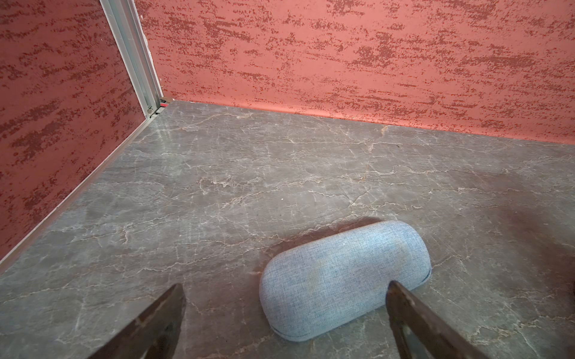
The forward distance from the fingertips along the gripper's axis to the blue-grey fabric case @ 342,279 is 51 mm.
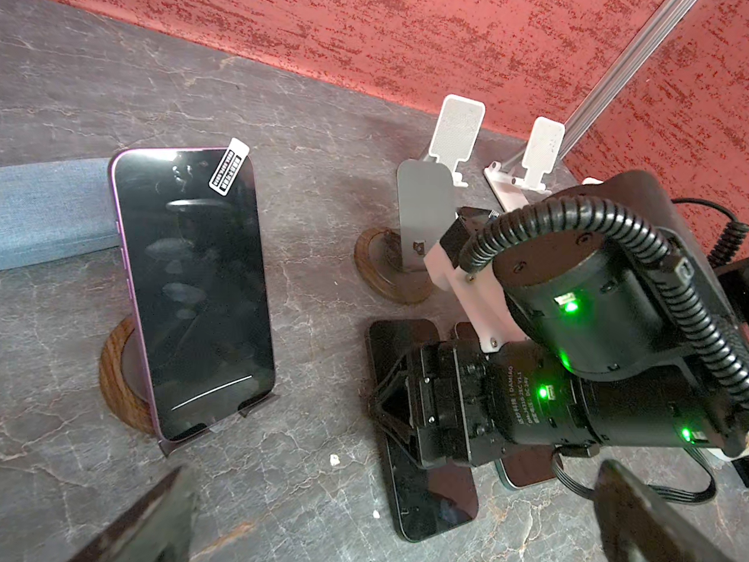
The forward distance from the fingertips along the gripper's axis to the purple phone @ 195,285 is 127 mm.
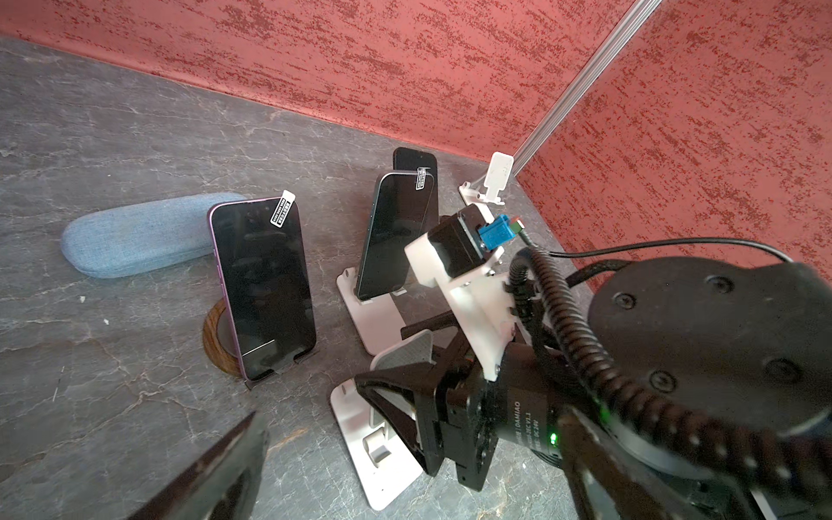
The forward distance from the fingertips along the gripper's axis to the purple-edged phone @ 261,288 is 153 mm.
